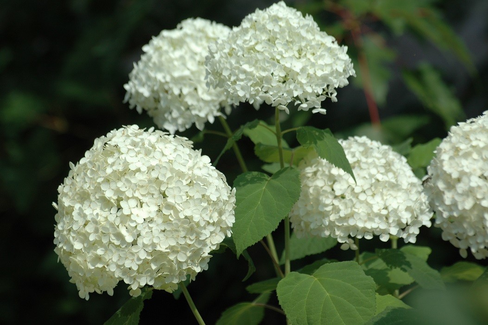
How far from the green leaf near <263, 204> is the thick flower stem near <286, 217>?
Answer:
6.5 cm
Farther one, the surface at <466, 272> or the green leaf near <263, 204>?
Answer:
the surface at <466, 272>
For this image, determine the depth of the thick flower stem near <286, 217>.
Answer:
85.0 cm
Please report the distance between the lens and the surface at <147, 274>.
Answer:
72.3 cm
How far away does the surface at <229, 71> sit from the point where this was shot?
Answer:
81.9 cm
